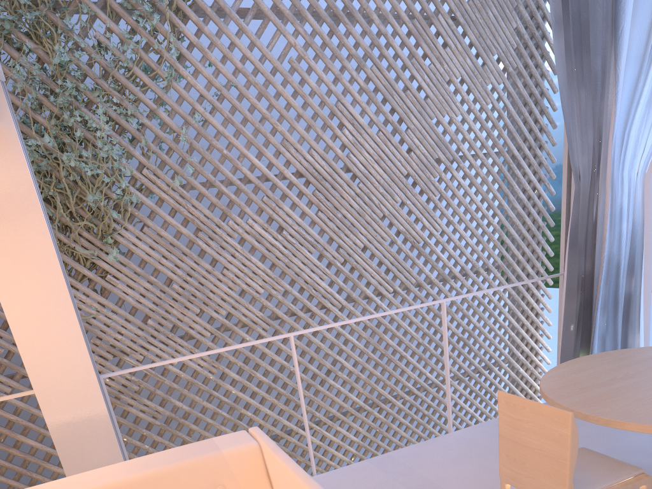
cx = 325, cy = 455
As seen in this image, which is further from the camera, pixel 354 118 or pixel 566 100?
pixel 354 118

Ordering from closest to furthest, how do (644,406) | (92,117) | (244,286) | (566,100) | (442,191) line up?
(644,406) < (566,100) < (92,117) < (244,286) < (442,191)

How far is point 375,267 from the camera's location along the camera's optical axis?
346 centimetres

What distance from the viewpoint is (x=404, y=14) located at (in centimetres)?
308

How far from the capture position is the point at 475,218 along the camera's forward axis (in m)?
3.76

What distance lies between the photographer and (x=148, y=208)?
3.89 meters

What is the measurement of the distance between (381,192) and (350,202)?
244 millimetres

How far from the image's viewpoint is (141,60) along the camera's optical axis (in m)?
2.57

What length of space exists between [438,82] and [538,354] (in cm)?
226

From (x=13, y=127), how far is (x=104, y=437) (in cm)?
72

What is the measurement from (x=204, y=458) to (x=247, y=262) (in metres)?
2.20

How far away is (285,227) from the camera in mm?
3092

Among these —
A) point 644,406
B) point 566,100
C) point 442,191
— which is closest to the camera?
point 644,406

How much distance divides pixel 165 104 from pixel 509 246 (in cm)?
257

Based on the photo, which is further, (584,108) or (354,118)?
(354,118)

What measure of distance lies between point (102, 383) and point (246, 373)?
10.4 feet

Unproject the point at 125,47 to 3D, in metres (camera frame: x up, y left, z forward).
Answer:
(1.89, 0.93, 2.43)

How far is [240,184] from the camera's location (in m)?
2.89

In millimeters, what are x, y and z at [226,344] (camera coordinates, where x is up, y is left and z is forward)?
(669, 604, 3176)

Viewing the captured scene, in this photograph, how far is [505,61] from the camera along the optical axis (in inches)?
138

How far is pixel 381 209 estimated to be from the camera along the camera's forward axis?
3367mm

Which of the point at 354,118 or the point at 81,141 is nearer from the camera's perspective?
the point at 81,141

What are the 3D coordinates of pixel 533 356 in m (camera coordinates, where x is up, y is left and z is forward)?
(0.84, -1.77, 4.46)
